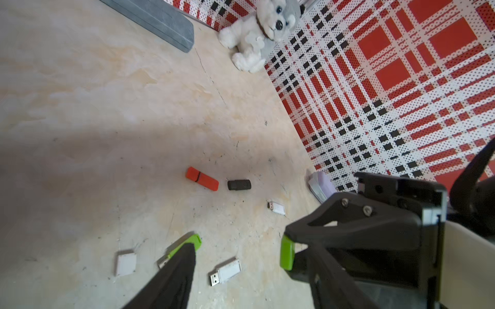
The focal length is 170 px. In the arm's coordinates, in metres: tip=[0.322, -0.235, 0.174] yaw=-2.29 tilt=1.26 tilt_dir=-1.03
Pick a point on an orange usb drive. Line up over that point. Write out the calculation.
Orange usb drive: at (195, 175)
Where the gripper would land: (146, 275)
Gap right in the image: about 0.026 m
Gap up in the image: about 0.124 m
Image right, in the arm's axes = (cos(yaw), sin(yaw)) = (cos(-2.29), sin(-2.29)) = (-0.659, -0.752)
Image up, in the arm's axes = (-sin(yaw), cos(yaw)) = (0.752, -0.659)
Move = gap right * image right + gap up * image up = 0.026 * (-0.659, -0.752) + 0.124 * (0.752, -0.659) = (0.076, -0.101) m
Target = tip + move = (0.322, -0.235) + (0.076, -0.101) = (0.398, -0.336) m
Length of the move = sqrt(0.076^2 + (-0.101)^2) = 0.126 m
Lined up already (within 0.02 m)? 0.126 >= 0.02, so no
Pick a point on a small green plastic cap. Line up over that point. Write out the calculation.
Small green plastic cap: at (287, 246)
Where the gripper would land: (146, 275)
Gap right in the image: about 0.036 m
Gap up in the image: about 0.008 m
Image right, in the arm's axes = (cos(yaw), sin(yaw)) = (cos(-2.29), sin(-2.29)) = (-0.659, -0.752)
Image up, in the arm's axes = (-sin(yaw), cos(yaw)) = (0.752, -0.659)
Move = gap right * image right + gap up * image up = 0.036 * (-0.659, -0.752) + 0.008 * (0.752, -0.659) = (-0.018, -0.032) m
Target = tip + move = (0.322, -0.235) + (-0.018, -0.032) = (0.304, -0.267) m
Length of the move = sqrt((-0.018)^2 + (-0.032)^2) = 0.037 m
Lined up already (within 0.02 m)? 0.037 >= 0.02, so no
